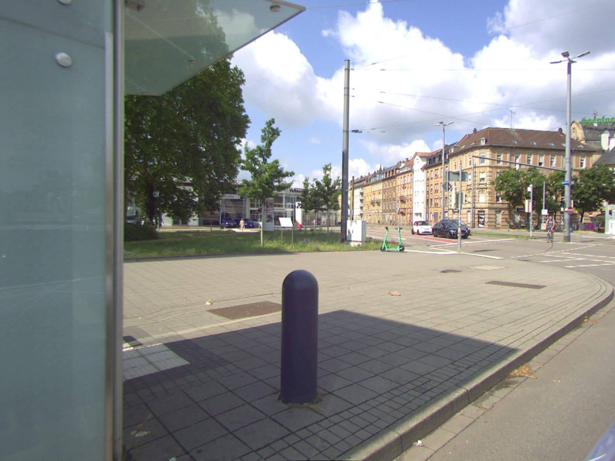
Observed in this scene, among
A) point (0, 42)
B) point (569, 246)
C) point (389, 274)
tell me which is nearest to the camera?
point (0, 42)

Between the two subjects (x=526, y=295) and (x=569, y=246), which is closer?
(x=526, y=295)

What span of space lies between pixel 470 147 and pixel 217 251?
74.6 metres

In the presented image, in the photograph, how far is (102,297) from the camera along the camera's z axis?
7.10m

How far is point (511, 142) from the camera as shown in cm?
7056

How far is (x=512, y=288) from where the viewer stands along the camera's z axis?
27.0ft

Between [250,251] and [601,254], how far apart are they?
672 inches

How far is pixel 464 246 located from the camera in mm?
24650

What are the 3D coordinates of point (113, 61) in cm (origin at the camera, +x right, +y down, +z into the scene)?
(-85, -72, 172)

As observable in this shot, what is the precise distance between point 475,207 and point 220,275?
7168cm

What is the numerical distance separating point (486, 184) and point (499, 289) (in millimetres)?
69844

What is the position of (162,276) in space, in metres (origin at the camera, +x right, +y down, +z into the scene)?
(-3.43, 1.06, 9.22)

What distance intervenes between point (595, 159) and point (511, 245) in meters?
66.8

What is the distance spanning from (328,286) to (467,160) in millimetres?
75256

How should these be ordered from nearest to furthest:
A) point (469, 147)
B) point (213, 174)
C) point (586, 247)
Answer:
point (586, 247) → point (213, 174) → point (469, 147)

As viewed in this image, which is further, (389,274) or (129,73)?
(389,274)

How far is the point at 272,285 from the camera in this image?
28.6ft

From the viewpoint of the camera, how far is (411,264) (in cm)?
1297

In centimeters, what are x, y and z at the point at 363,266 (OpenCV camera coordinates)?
(181, 111, 1217)

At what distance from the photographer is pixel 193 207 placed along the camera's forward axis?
1592 inches

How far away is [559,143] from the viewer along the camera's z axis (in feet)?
237

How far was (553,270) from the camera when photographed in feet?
39.1

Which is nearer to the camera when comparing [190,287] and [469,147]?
[190,287]
